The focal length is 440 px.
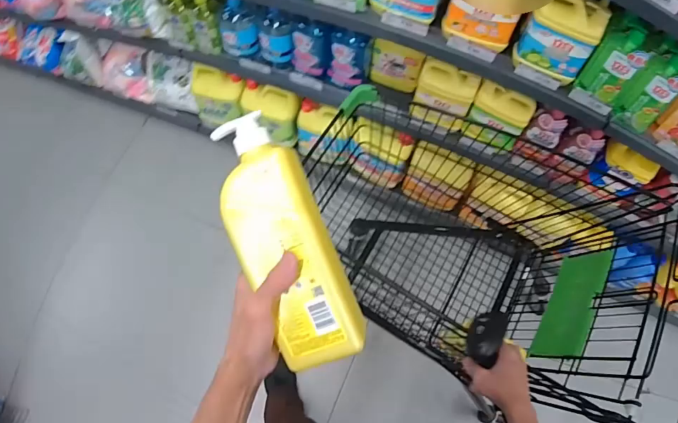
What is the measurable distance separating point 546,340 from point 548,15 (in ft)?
2.238

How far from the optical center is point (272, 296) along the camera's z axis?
1.282 ft

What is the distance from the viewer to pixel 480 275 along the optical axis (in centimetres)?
112.6

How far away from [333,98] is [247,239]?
915mm

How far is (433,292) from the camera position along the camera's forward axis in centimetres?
108.5

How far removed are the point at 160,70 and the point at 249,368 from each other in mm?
1477

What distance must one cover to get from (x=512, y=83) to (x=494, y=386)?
0.702m

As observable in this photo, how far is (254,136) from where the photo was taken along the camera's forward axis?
0.425 m

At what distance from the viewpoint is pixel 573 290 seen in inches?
33.78

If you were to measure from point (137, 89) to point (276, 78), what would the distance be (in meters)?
0.746

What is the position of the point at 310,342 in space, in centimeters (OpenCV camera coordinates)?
(-2.8, 12.6, 40.7)

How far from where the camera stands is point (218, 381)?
39.4cm

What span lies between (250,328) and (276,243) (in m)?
0.083

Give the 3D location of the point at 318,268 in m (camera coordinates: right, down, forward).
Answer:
(-0.020, 0.053, 0.405)

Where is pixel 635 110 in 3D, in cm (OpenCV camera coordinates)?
(65.5, -23.6, 79.4)

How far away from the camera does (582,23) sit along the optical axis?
0.702 m

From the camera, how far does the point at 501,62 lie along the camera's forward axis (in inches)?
34.81

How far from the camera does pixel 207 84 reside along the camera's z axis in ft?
4.859
